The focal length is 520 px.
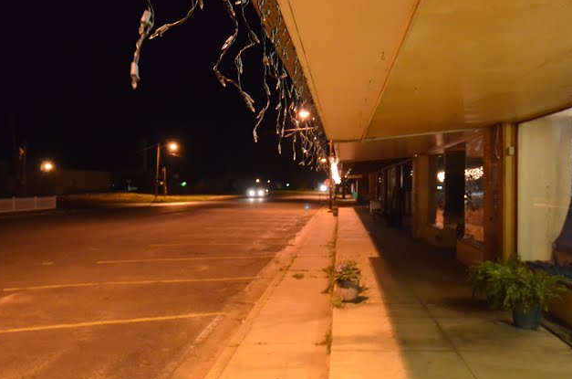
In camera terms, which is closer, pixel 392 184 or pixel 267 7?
pixel 267 7

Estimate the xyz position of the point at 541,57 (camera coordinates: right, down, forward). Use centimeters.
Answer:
(210, -109, 417)

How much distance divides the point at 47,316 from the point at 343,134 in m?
5.94

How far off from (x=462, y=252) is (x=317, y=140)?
14.0ft

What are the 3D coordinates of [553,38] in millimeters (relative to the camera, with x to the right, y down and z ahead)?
(1930, -1086, 3658)

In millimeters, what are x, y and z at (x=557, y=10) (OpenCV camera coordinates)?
(1657, -1089, 3087)

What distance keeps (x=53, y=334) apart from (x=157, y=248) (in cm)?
907

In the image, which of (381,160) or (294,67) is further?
(381,160)

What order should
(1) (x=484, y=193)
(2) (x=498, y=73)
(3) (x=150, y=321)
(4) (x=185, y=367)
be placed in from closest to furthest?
1. (2) (x=498, y=73)
2. (4) (x=185, y=367)
3. (3) (x=150, y=321)
4. (1) (x=484, y=193)

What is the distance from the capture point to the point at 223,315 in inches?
320

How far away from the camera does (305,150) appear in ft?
34.3

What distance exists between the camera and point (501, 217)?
8.98 metres

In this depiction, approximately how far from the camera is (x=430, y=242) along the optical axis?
15.5 meters

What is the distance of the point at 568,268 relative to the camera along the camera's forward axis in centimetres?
787

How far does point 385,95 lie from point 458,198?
31.5 feet

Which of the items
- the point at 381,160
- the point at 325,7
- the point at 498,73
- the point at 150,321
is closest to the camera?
the point at 325,7

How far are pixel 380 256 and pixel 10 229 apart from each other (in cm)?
1725

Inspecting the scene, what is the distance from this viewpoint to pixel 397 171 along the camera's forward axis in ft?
75.2

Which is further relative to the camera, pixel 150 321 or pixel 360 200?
pixel 360 200

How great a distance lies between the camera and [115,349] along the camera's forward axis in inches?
255

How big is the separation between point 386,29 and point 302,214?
104ft

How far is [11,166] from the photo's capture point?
59228 millimetres

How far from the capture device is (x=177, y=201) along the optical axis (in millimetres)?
58573
